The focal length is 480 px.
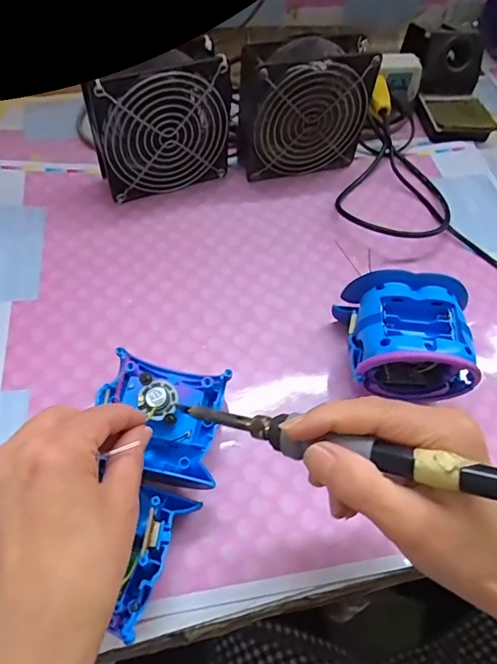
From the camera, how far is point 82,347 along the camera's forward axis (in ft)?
1.219

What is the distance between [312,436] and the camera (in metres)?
0.227

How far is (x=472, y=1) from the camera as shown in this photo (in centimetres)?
64.4

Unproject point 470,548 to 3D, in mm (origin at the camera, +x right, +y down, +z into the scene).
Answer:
(96, 93, 206)

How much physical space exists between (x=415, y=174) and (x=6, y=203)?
410mm

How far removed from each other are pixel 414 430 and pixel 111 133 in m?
0.337

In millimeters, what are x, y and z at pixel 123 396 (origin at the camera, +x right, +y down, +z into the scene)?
(-84, 43, 320)

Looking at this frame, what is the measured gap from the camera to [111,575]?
0.655 feet

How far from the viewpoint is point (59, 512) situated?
193 millimetres

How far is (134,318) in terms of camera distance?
0.389 meters

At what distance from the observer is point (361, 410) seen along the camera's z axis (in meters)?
0.224

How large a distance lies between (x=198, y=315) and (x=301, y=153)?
20.6 centimetres

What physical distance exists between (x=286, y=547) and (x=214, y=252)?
0.831 feet

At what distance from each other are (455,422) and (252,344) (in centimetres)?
19.0

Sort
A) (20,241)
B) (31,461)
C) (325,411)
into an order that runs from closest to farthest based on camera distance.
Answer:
1. (31,461)
2. (325,411)
3. (20,241)

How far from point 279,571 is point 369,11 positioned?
0.658 meters

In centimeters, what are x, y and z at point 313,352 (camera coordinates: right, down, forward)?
(5.2, 1.6, 38.2)

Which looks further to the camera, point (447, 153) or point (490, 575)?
point (447, 153)

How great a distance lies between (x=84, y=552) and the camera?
0.193 meters

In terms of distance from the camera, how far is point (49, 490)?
0.637 ft

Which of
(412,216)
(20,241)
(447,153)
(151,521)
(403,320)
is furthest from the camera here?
(447,153)

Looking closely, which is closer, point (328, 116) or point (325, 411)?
point (325, 411)

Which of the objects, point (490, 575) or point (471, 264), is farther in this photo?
point (471, 264)
